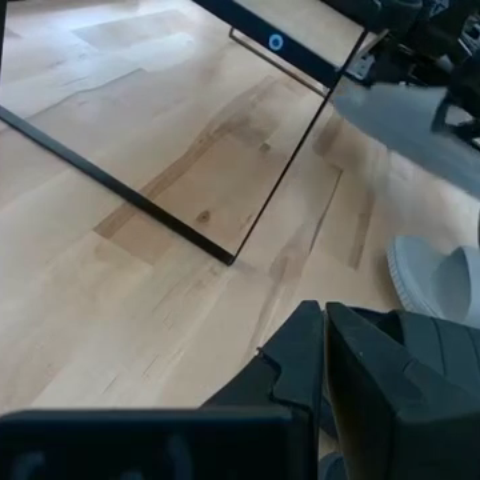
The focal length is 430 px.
Along the gripper's forward direction, how far do the fingertips have left to the light grey rubber slide at <391, 111>?
~15.4 inches.
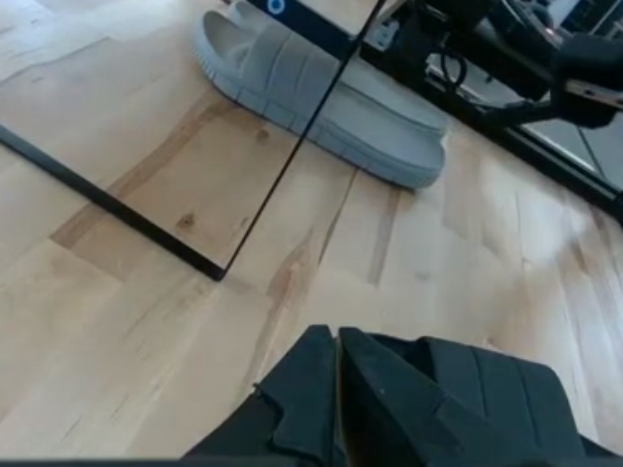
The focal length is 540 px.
Along the gripper's forward direction, how far do the fingertips have left to the light grey rubber slide at <260, 83>?
~16.4 inches.
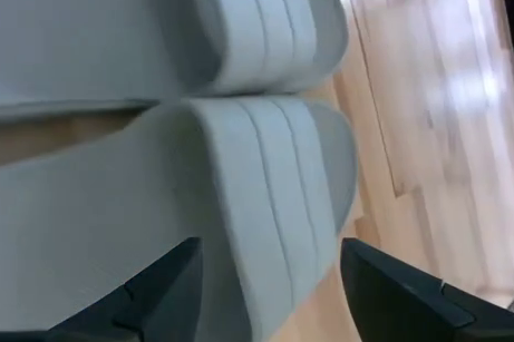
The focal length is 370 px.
Along the gripper's forward direction, how far do the fingertips have left to the light grey rubber slide at <7, 57>?
~2.0 inches.
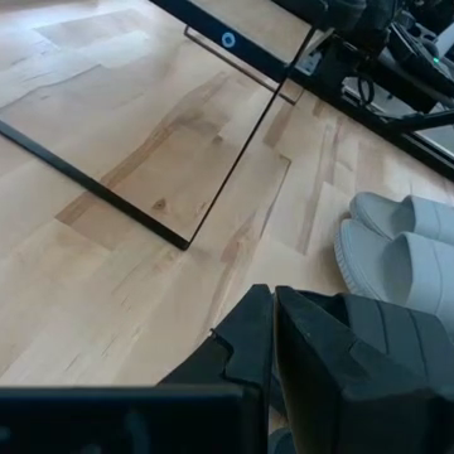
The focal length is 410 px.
Along the gripper's forward direction, how far do the fingertips have left to the light grey rubber slide at <438, 221>?
~11.8 inches.
